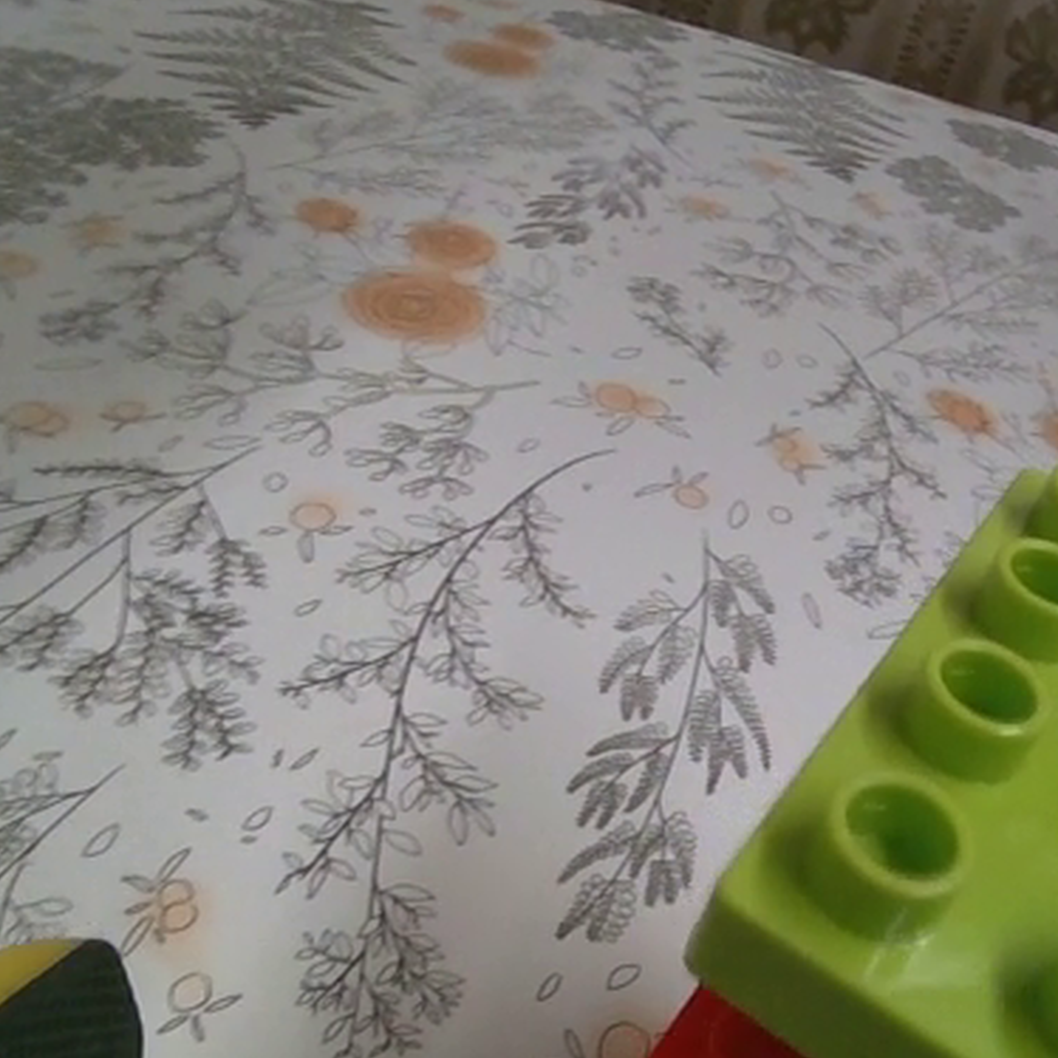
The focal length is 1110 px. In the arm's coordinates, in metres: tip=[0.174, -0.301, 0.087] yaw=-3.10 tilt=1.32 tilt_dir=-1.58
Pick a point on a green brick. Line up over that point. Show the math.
Green brick: at (1045, 867)
Spot straight below the gripper: (650, 987)
Offset right in the picture ≈ 0.020 m
Offset up in the picture ≈ -0.007 m (as if seen from straight overhead; perspective puts the point's pixel above the landing spot)
Picture right, in the arm's axes = (cos(yaw), sin(yaw)) = (cos(-3.10), sin(-3.10)) = (-0.999, -0.042)
Picture up, in the arm's axes = (-sin(yaw), cos(yaw)) = (0.042, -0.999)
Move = offset right × picture right + offset up × picture up = 0.020 × (-0.999, -0.042) + (-0.007) × (0.042, -0.999) = (-0.020, 0.006) m
New position = tip + move = (0.174, -0.301) + (-0.020, 0.006) = (0.154, -0.295) m
Distance to move = √((-0.020)² + 0.006²) = 0.021 m
Lined up to begin with (within 0.02 m)? 0.021 ≥ 0.02, so no
